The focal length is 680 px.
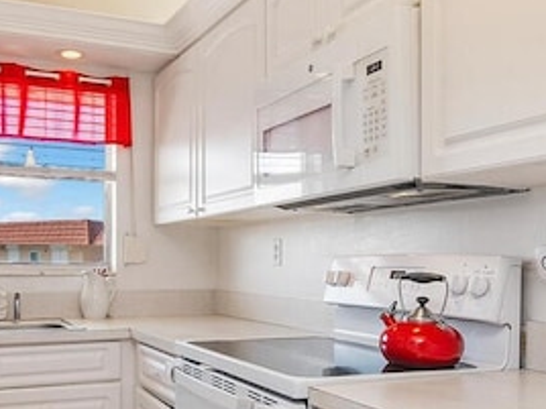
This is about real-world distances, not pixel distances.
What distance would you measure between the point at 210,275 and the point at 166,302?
0.90 feet

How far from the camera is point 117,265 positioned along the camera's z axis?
3.24m

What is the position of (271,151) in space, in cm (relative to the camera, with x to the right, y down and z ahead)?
(-1, -16, 221)

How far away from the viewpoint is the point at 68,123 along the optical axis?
3170mm

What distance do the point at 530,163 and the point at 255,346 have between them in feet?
3.38

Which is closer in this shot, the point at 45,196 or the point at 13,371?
the point at 13,371

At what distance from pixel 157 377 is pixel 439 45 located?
4.74ft

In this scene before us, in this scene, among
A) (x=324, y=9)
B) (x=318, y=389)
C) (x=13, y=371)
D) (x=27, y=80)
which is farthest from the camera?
(x=27, y=80)

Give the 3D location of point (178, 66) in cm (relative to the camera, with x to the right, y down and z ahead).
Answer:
(-44, -62, 310)

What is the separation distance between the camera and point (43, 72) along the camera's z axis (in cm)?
315

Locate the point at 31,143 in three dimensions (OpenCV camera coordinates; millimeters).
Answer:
(-1155, -286, 3184)

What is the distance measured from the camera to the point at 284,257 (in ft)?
9.30

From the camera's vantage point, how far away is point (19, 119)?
3.06 metres

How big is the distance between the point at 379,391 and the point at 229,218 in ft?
5.26

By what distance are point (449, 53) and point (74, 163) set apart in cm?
218

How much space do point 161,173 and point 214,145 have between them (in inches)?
26.1

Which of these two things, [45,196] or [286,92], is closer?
[286,92]

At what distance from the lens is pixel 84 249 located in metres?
3.25

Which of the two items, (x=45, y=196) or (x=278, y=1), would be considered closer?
(x=278, y=1)

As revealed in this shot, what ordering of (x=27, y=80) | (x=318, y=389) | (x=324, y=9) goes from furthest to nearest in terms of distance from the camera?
(x=27, y=80)
(x=324, y=9)
(x=318, y=389)

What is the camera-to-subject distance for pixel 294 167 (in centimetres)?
207

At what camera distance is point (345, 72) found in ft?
6.00

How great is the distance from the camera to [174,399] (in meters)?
2.15
